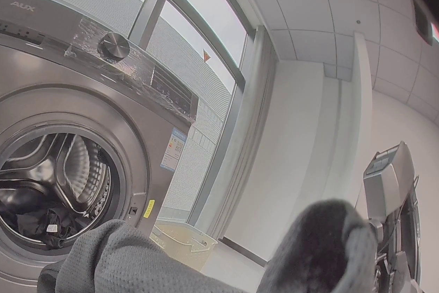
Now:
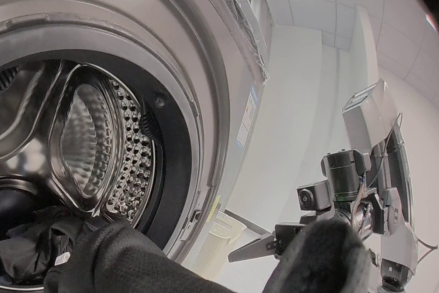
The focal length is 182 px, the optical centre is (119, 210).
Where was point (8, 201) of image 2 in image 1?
[26, 196]
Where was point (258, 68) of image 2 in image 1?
[178, 120]
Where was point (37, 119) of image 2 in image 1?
[50, 149]
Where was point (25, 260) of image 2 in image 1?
[31, 227]
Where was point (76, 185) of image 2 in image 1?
[72, 192]
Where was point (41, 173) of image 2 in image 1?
[50, 181]
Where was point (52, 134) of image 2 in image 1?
[58, 159]
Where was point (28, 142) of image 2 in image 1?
[43, 160]
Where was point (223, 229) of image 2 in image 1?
[199, 245]
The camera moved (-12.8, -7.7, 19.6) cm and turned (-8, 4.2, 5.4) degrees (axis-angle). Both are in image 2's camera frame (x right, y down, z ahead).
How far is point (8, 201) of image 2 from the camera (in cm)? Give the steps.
Same point in image 1: (26, 196)
Lens distortion: too large to triangulate
Depth by eye ≈ 36.5 cm
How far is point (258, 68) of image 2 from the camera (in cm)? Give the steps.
Same point in image 1: (178, 120)
Lens distortion: too large to triangulate
Depth by eye ≈ 20.5 cm
